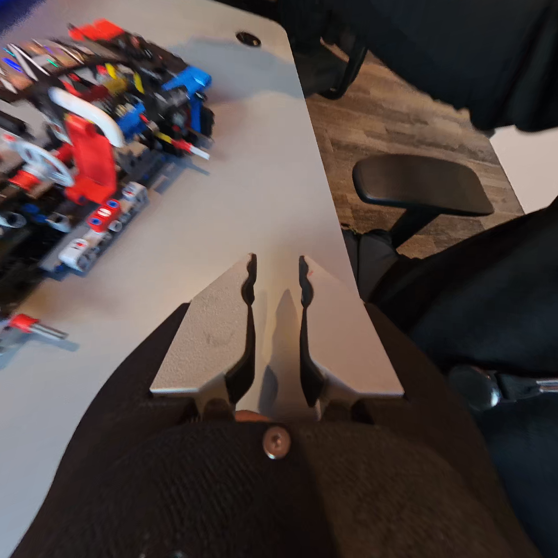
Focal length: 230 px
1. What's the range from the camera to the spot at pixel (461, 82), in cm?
Approx. 23.9 cm.
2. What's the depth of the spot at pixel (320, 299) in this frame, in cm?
Approx. 9.6 cm.
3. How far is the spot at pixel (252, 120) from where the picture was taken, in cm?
Approx. 25.6 cm.
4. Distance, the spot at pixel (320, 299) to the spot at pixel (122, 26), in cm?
Approx. 37.9 cm.
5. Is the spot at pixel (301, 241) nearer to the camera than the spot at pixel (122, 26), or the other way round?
The spot at pixel (301, 241).
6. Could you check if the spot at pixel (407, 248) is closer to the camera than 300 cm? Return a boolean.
True
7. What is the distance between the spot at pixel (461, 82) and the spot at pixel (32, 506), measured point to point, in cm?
Approx. 44.6 cm.
